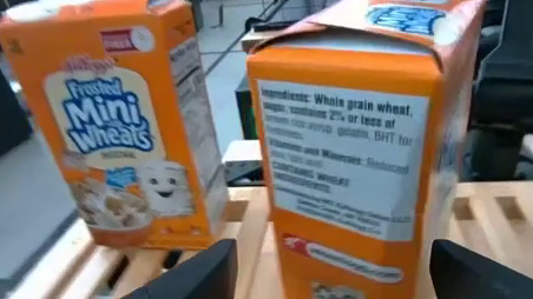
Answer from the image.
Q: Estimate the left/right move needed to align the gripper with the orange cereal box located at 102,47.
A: It's 9.3 cm to the left.
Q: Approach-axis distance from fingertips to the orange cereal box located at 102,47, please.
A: I'd say 6.9 cm.
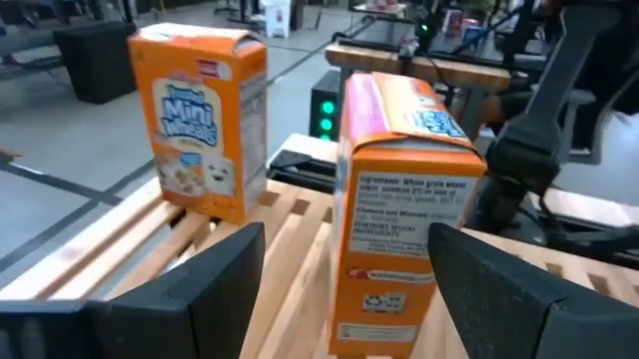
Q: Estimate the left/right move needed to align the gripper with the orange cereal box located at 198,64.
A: It's 8.1 cm to the left.
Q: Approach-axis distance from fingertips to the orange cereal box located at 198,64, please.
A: I'd say 9.8 cm.
